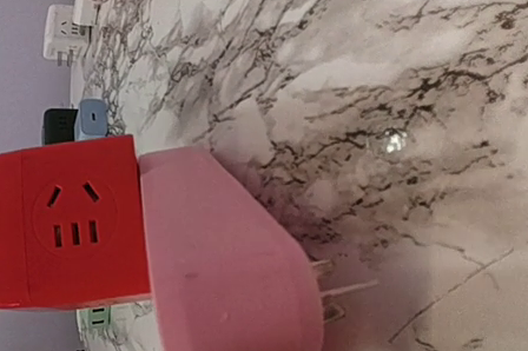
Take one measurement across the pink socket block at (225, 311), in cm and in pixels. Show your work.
Real size ≈ 3.0 cm
Opposite edges: (159, 323), (318, 295)
Apparent size = √((318 - 159)² + (323 - 295)²) = 161 px
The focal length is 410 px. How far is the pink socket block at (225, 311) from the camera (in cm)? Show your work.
Distance = focal length × real size / apparent size = 410 × 3.0 / 161 = 7.6 cm
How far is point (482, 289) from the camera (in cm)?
7.6
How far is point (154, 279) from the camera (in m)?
0.076
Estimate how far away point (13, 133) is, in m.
0.671
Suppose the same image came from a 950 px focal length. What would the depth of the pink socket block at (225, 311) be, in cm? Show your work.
Distance = focal length × real size / apparent size = 950 × 3.0 / 161 = 17.7 cm
